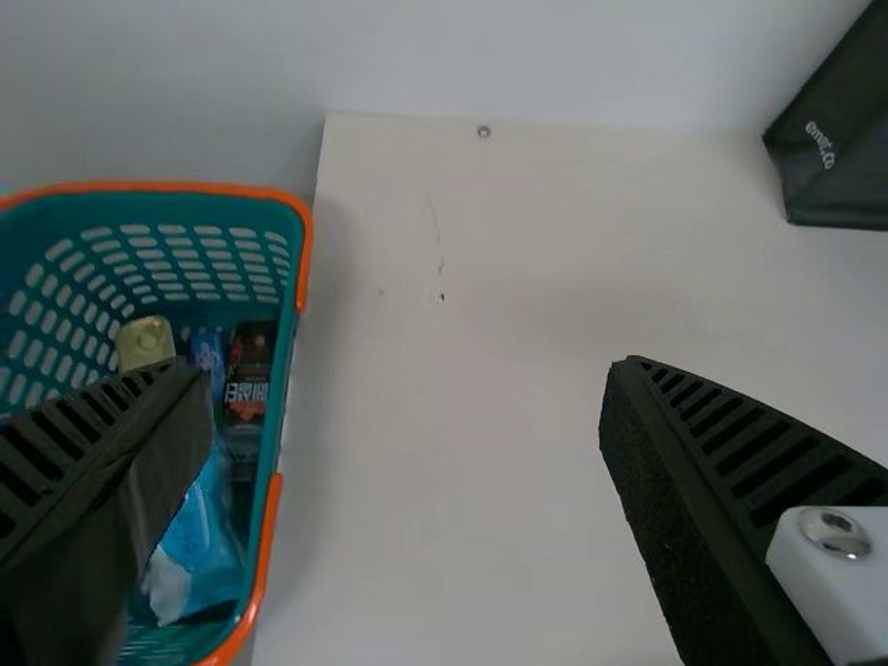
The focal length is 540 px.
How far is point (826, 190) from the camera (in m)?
0.522
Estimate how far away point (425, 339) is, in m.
0.475
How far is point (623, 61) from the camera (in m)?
0.525
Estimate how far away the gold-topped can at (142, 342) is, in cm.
52.1
